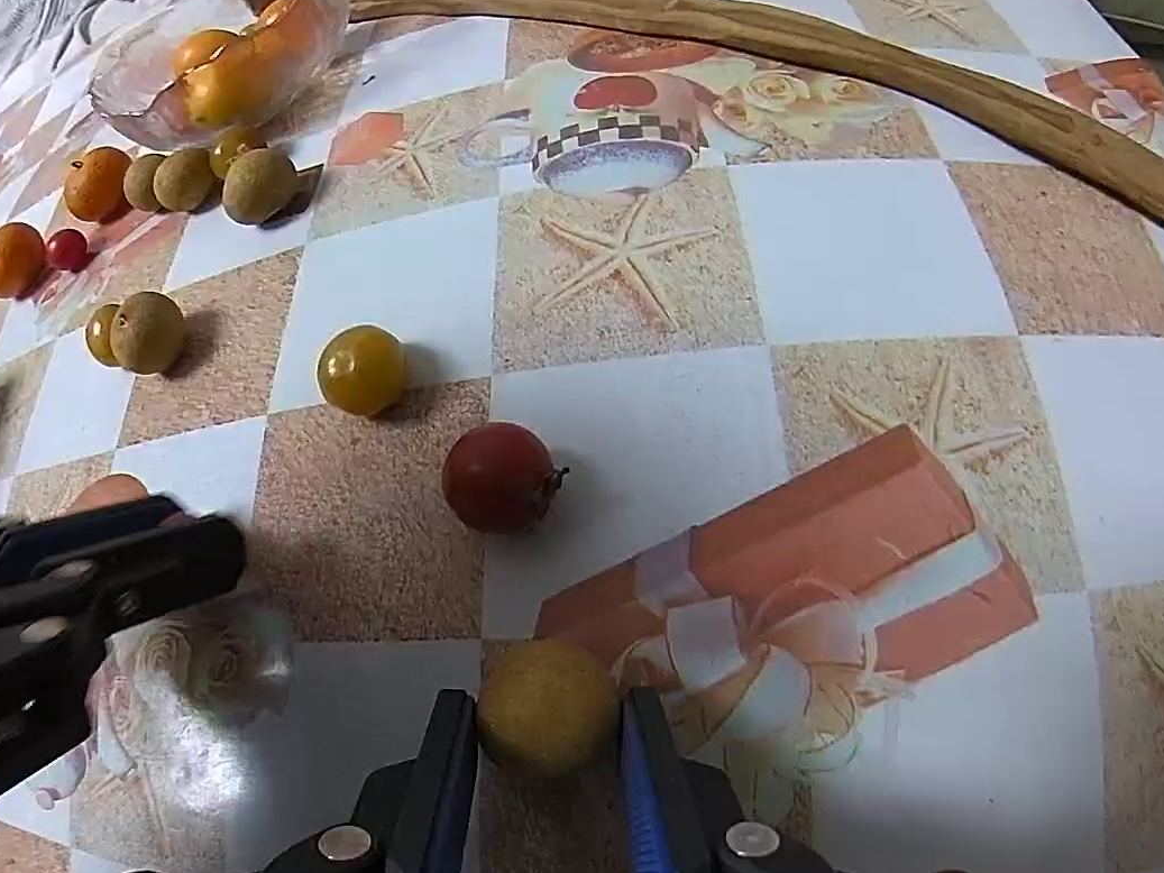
Question: In a horizontally flipped copy of this photo, which side of the long curved wooden stick @ x=1050, y=129 would the yellow cherry tomato @ x=364, y=361 be on: right or left?
Answer: Right.

Question: If the arm carries something sideways from the long curved wooden stick @ x=1050, y=129 to the red cherry tomato @ x=501, y=478, which direction does it move across the picture, left or right?
Answer: Left.

Question: If a horizontal line swept down the image from its top edge, which would it touch first, the long curved wooden stick @ x=1050, y=129 or the red cherry tomato @ x=501, y=478?
Answer: The long curved wooden stick.

Question: If the yellowish fruit @ x=550, y=696 tows the yellow cherry tomato @ x=364, y=361 behind it, which way is the pair heading in the image, left or right?
Answer: Right.

